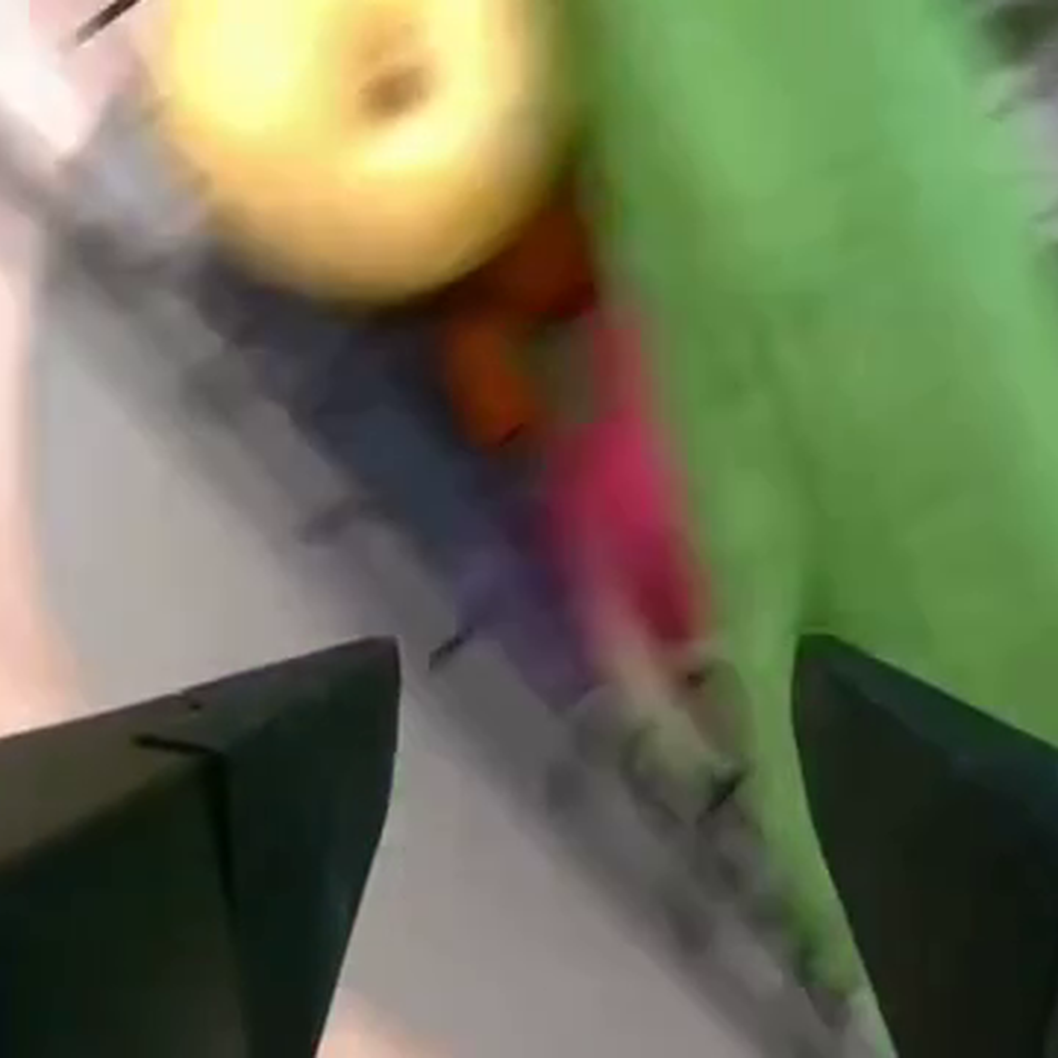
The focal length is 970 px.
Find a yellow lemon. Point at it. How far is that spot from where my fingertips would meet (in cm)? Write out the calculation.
Where the fingertips would meet: at (592, 697), depth ~ 10.9 cm
Yellow lemon: at (345, 119), depth ~ 15.9 cm
Ahead = object depth - fingertip depth = 15.9 - 10.9 = 5.0 cm
Right of the fingertips ~ -3.6 cm
Down from the fingertips ~ -8.7 cm
Straight-line distance = sqrt(ahead**2 + right**2 + down**2) = sqrt(5.0**2 + (-3.6)**2 + (-8.7)**2) = 10.7 cm
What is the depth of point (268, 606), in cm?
26.2
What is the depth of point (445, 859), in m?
0.26
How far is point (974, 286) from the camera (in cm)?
12.2
